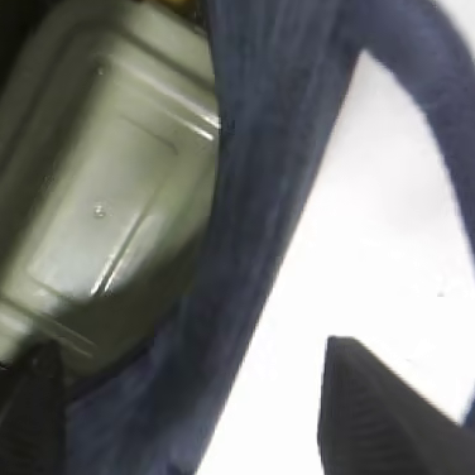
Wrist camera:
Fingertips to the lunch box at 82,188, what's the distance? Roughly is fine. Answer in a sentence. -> From the end effector fingertips to the lunch box at 82,188 it is 0.13 m.
